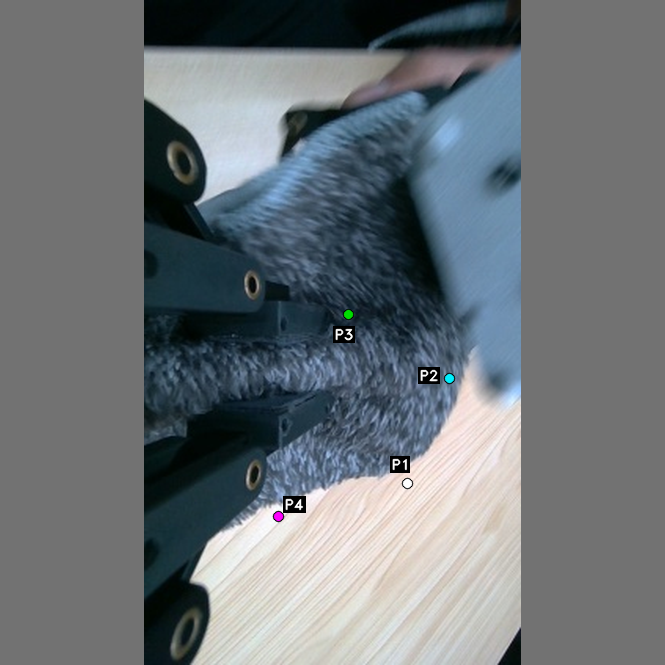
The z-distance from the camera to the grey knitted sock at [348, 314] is 92 millimeters.
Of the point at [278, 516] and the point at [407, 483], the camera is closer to the point at [278, 516].
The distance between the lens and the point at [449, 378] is 99 millimeters.
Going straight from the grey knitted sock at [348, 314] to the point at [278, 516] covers 166 millimeters.
